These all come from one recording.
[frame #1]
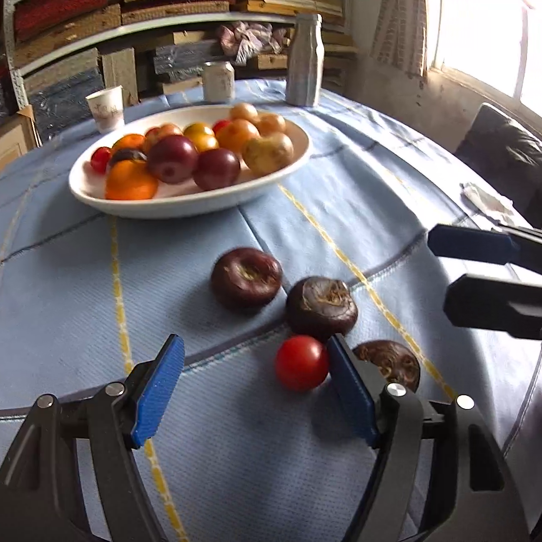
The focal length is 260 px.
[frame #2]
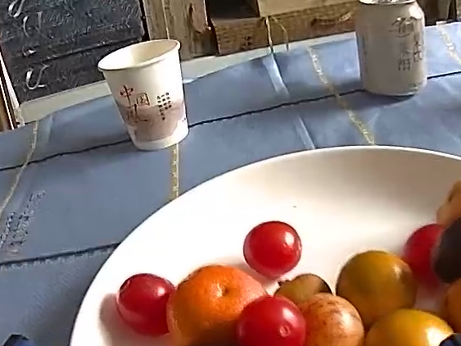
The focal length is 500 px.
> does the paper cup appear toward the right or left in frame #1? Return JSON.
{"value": "left"}
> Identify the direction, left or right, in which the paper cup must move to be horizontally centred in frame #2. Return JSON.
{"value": "right"}
